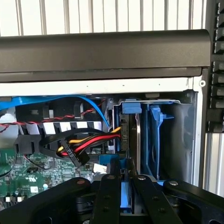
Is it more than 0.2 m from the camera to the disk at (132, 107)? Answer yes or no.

No

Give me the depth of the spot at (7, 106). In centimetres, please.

16.0 cm

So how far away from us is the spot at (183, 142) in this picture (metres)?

0.185 m

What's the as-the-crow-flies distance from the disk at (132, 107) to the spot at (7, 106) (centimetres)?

11.0 cm

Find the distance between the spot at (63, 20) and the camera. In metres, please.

0.310 m

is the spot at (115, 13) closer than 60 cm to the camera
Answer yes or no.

Yes

